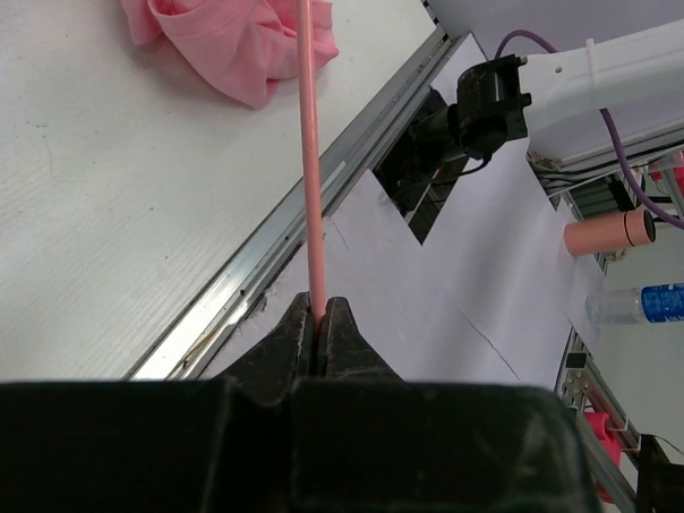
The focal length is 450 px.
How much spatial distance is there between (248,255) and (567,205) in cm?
73.0

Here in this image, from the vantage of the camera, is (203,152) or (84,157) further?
(203,152)

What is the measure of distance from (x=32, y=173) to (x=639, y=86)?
1.659 ft

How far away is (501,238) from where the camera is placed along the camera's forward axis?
0.686m

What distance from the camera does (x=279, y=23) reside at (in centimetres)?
39.6

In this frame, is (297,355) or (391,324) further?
(391,324)

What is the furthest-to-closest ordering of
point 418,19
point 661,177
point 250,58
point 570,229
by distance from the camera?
point 661,177 > point 570,229 > point 418,19 > point 250,58

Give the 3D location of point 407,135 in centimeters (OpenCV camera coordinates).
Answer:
(8.1, -15.1, 55.5)

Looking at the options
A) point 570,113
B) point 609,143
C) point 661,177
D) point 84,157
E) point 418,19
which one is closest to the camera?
point 84,157

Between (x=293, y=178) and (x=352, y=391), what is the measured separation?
0.409m

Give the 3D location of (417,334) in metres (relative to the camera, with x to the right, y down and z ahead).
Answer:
(0.087, 0.090, 0.514)

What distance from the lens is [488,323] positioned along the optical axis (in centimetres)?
62.5

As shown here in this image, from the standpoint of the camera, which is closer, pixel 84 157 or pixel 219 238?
pixel 84 157

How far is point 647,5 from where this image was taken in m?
0.602

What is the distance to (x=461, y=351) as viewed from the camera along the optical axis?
0.569 m

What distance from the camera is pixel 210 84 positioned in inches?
15.25

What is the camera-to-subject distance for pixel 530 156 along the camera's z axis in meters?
0.801

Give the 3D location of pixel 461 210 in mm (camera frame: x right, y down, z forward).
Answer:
(168, -65, 627)

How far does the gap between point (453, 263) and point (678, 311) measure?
0.442 meters

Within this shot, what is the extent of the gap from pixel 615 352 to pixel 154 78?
7.709 ft

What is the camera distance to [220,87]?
37.5 centimetres

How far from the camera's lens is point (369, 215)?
0.491 metres

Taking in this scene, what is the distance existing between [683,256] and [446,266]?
200.6cm
